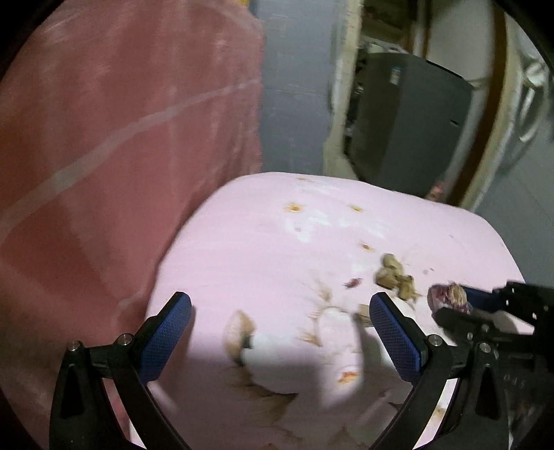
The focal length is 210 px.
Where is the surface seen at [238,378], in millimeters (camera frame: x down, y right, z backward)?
(78, -22, -94)

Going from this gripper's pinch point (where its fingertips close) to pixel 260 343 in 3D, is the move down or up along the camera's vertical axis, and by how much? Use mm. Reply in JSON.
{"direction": "down", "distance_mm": 27}

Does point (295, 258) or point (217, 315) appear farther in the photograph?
point (295, 258)

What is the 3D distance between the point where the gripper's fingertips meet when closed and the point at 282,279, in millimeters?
14

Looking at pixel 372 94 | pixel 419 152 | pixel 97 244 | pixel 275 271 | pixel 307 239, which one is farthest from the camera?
pixel 372 94

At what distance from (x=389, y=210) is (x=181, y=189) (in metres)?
0.223

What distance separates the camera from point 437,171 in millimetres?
951

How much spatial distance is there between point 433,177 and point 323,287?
127.4cm

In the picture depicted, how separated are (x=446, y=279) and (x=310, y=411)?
0.567 feet

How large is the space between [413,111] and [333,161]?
599 millimetres

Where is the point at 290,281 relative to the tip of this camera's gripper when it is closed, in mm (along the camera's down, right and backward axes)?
(-2, 9, -13)

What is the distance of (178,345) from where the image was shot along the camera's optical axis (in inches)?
4.11

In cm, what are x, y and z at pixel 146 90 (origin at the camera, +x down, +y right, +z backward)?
(-8.6, -7.9, -8.7)

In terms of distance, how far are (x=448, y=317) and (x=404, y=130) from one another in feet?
3.398

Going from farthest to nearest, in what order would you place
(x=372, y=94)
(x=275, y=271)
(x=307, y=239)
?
1. (x=372, y=94)
2. (x=307, y=239)
3. (x=275, y=271)

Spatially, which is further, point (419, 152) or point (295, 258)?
point (419, 152)

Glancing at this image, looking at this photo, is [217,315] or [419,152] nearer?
[217,315]

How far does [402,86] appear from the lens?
67.0 centimetres

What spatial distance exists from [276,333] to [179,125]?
6.74 inches

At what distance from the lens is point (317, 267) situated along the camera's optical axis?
154 millimetres

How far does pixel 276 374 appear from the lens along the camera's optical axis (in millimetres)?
97

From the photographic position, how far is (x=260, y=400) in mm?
86

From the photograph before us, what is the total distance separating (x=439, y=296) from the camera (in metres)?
0.133

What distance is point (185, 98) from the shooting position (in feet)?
0.459

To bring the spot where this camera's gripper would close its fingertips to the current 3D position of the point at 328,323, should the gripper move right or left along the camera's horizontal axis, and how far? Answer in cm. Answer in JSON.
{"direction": "right", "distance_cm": 3.1}

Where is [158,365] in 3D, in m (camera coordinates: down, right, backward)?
(0.056, -0.050, -0.066)

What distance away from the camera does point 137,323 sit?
0.125 meters
